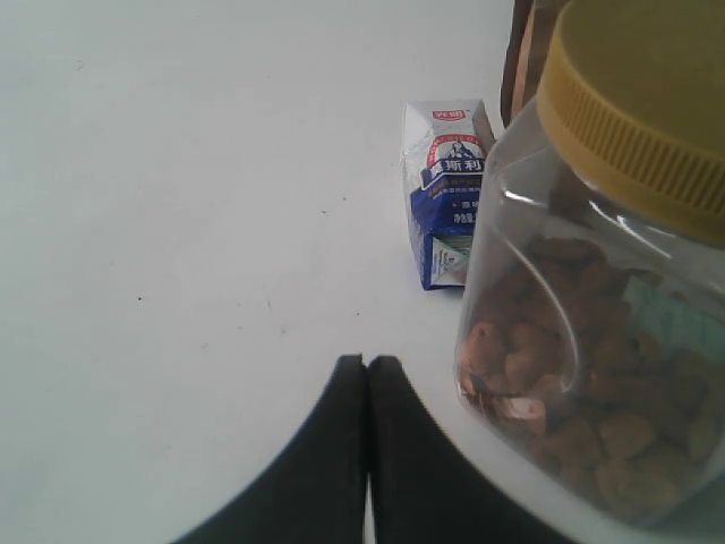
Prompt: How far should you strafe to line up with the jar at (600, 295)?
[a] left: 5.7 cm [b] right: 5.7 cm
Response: [b]

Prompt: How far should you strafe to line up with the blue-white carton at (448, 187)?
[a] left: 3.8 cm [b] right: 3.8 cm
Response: [b]

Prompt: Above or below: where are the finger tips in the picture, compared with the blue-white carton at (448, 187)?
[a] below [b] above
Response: [a]

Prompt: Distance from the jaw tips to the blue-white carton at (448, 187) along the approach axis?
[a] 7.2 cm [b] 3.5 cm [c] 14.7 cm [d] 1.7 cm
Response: [c]

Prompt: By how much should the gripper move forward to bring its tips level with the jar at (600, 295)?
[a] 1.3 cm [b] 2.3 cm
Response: [b]

